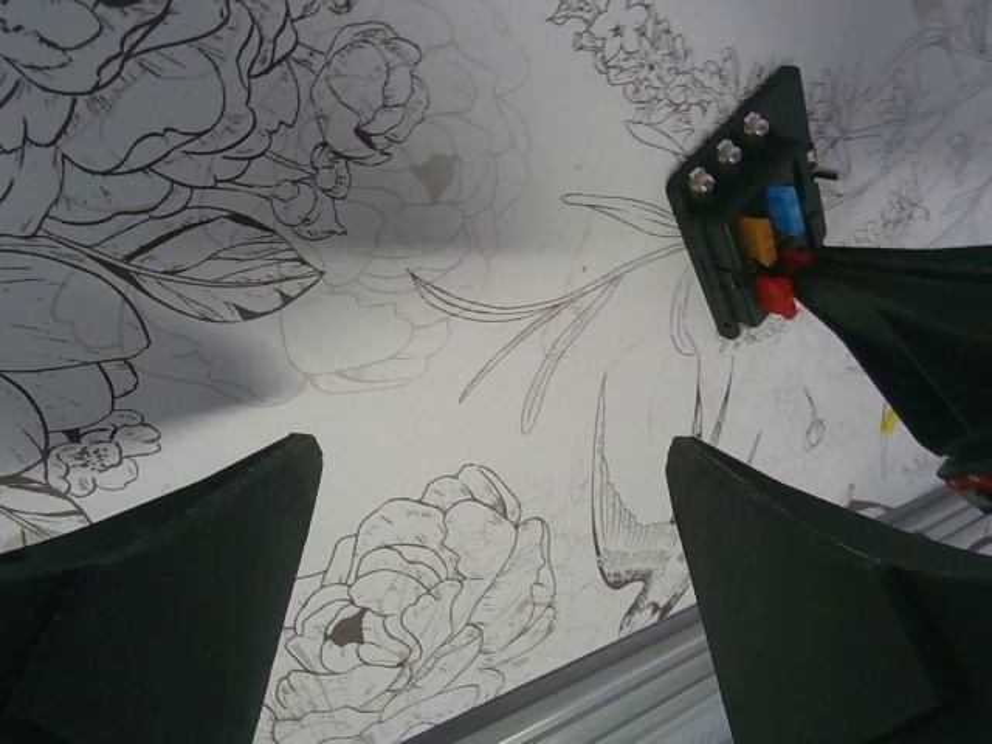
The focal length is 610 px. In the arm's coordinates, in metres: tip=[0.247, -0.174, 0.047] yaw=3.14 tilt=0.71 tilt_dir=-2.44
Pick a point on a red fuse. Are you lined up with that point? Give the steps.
Red fuse: at (777, 298)
Where the gripper would land if lowered straight down: (396, 381)
Gap right in the image ≈ 0.143 m
Gap up in the image ≈ 0.008 m
Image right, in the arm's axes = (cos(yaw), sin(yaw)) = (cos(3.14), sin(3.14)) = (-1.000, 0.002)
Image up, in the arm's axes = (-sin(yaw), cos(yaw)) = (-0.002, -1.000)
Move = gap right × image right + gap up × image up = 0.143 × (-1.000, 0.002) + 0.008 × (-0.002, -1.000) = (-0.143, -0.008) m
New position = tip + move = (0.247, -0.174) + (-0.143, -0.008) = (0.104, -0.182) m
Length of the move = √((-0.143)² + (-0.008)²) = 0.143 m
Lined up (within 0.02 m)? 0.143 ≥ 0.02, so no
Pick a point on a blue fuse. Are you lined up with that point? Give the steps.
Blue fuse: at (783, 197)
Where the gripper would land if lowered straight down: (396, 381)
Gap right in the image ≈ 0.136 m
Gap up in the image ≈ 0.046 m
Image right, in the arm's axes = (cos(yaw), sin(yaw)) = (cos(3.14), sin(3.14)) = (-1.000, 0.002)
Image up, in the arm's axes = (-sin(yaw), cos(yaw)) = (-0.002, -1.000)
Move = gap right × image right + gap up × image up = 0.136 × (-1.000, 0.002) + 0.046 × (-0.002, -1.000) = (-0.136, -0.046) m
New position = tip + move = (0.247, -0.174) + (-0.136, -0.046) = (0.111, -0.220) m
Length of the move = √((-0.136)² + (-0.046)²) = 0.144 m
Lined up (within 0.02 m)? 0.144 ≥ 0.02, so no
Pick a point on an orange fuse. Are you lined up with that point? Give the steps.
Orange fuse: at (755, 231)
Where the gripper would land if lowered straight down: (396, 381)
Gap right in the image ≈ 0.126 m
Gap up in the image ≈ 0.035 m
Image right, in the arm's axes = (cos(yaw), sin(yaw)) = (cos(3.14), sin(3.14)) = (-1.000, 0.002)
Image up, in the arm's axes = (-sin(yaw), cos(yaw)) = (-0.002, -1.000)
Move = gap right × image right + gap up × image up = 0.126 × (-1.000, 0.002) + 0.035 × (-0.002, -1.000) = (-0.126, -0.035) m
New position = tip + move = (0.247, -0.174) + (-0.126, -0.035) = (0.121, -0.209) m
Length of the move = √((-0.126)² + (-0.035)²) = 0.131 m
Lined up (within 0.02 m)? 0.131 ≥ 0.02, so no
